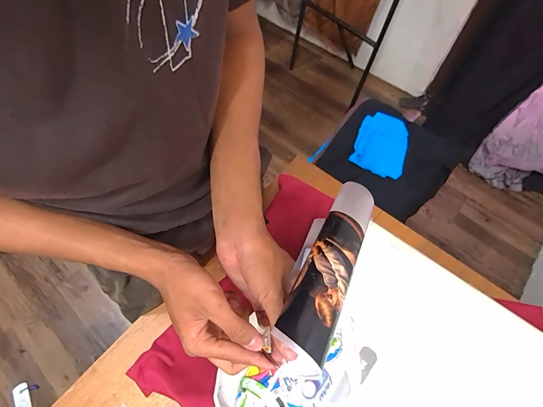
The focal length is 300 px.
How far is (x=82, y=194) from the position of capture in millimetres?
262

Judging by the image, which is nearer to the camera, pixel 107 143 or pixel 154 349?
pixel 107 143

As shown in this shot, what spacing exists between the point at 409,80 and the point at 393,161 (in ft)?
3.78

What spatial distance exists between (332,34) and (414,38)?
1.579ft

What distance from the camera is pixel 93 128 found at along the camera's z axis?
8.52 inches

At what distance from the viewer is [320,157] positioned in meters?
1.04

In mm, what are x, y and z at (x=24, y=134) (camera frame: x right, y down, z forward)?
(-167, -46, 201)

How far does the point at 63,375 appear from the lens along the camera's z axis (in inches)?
49.27

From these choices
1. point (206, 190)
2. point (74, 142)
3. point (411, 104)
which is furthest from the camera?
point (411, 104)

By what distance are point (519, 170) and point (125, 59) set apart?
2.10m

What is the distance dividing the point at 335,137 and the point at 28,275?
5.170 ft

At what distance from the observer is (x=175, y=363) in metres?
0.54

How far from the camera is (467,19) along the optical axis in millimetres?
1465

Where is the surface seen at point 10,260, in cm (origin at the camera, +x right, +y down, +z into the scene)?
(-132.1, 28.8, 150.9)

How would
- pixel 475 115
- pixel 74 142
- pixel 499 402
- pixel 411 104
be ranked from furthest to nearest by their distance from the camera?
1. pixel 411 104
2. pixel 475 115
3. pixel 499 402
4. pixel 74 142

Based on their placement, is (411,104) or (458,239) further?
(411,104)

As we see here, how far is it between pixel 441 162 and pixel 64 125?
107.0 centimetres

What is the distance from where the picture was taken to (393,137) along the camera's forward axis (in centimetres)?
104.2

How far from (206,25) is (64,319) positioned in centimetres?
158.0

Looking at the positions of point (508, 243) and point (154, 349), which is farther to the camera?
point (508, 243)

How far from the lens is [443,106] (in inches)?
69.12

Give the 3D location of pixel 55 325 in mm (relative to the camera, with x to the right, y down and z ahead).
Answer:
(-973, 547, 1341)

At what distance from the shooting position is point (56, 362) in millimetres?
1276
